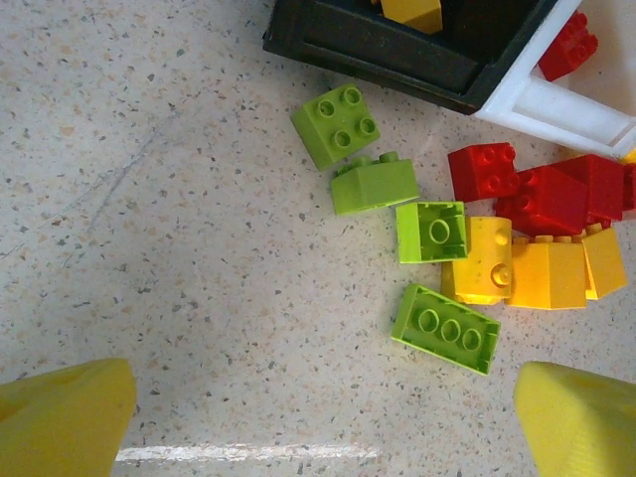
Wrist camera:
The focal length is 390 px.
**Is pulling the lime square brick @ x=338, y=124 to the right in the photo a way to move it away from the long lime brick @ x=445, y=328?
[1] no
[2] yes**
1

**When the long lime brick @ x=445, y=328 and the orange-yellow brick @ x=546, y=274 are slid together sideways, which edge of the orange-yellow brick @ x=546, y=274 makes contact, right or left?
[1] left
[2] right**
1

**From the camera's view, the space between the red brick @ x=484, y=168 and the lime square brick @ x=338, y=124 lies on which side of the red brick @ x=484, y=168, right or left?
[1] left
[2] right**
1

**If a perception system reported the orange-yellow brick @ x=546, y=274's side relative to the gripper in the camera view without error, which side would it report, right or left?
[1] left
[2] right**
2

